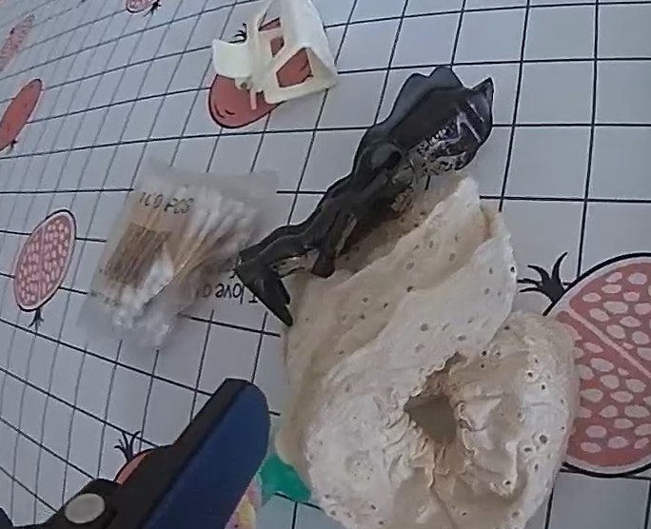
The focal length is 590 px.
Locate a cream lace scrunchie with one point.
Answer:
(433, 398)

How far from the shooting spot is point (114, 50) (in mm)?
377

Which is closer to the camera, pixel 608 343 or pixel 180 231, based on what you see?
pixel 608 343

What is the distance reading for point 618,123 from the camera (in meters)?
0.177

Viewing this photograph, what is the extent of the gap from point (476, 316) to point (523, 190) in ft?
0.214

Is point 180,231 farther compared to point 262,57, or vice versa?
point 262,57

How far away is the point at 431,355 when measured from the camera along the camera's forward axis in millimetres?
140

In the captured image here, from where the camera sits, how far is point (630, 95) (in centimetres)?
17.7

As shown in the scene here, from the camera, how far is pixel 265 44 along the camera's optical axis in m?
0.250

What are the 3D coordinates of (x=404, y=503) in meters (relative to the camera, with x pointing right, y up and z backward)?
(0.020, -0.071, -0.164)

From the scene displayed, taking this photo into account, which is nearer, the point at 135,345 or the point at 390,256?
the point at 390,256

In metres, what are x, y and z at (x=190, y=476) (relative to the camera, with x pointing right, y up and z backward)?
(-0.023, -0.034, -0.089)

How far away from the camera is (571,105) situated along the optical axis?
0.618ft

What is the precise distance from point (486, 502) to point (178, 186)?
173 mm

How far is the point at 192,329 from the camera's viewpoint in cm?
24.8

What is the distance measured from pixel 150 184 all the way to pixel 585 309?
188 millimetres

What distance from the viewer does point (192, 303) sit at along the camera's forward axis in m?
0.253

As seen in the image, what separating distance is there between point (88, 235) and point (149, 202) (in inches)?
3.61
